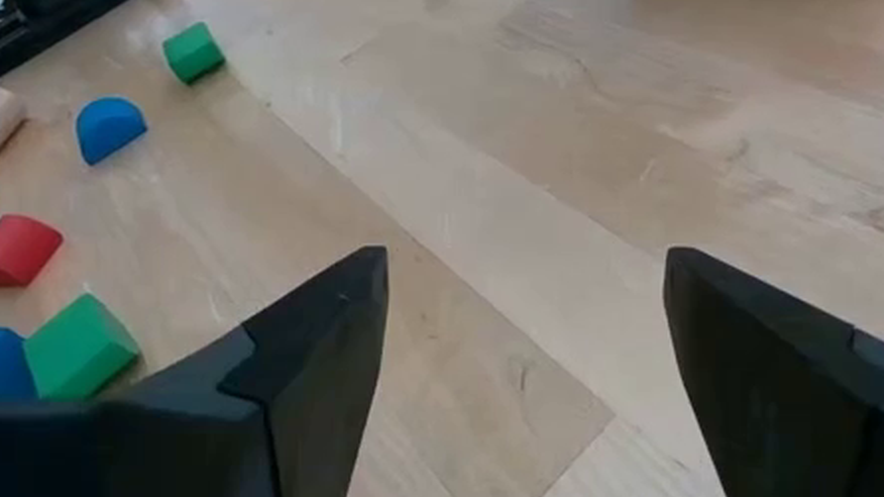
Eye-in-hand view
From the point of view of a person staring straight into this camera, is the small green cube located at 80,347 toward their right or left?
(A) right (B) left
(A) right
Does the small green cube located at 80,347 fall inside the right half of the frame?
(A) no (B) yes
(A) no
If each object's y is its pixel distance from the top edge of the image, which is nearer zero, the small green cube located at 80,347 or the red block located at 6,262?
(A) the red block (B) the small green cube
(A) the red block
